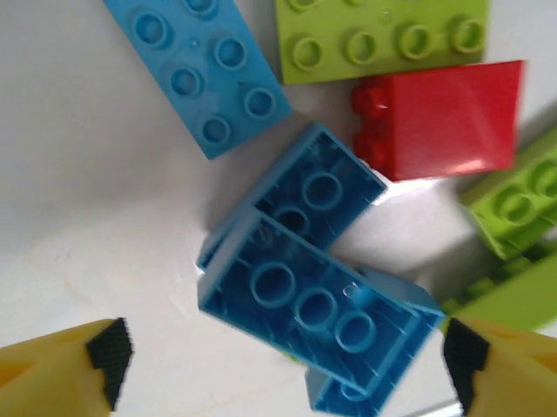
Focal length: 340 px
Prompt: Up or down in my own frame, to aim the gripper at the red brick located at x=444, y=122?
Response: up

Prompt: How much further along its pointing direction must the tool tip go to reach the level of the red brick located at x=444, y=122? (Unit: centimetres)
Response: about 3 centimetres

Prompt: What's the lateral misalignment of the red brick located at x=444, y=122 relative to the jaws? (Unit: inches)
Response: right: 2 inches

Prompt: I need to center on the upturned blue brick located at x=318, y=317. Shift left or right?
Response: right

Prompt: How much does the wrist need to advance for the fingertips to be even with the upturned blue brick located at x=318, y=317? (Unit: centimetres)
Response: about 1 centimetre

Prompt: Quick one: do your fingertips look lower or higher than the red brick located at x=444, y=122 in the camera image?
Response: lower

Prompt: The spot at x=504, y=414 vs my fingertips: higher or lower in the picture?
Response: lower

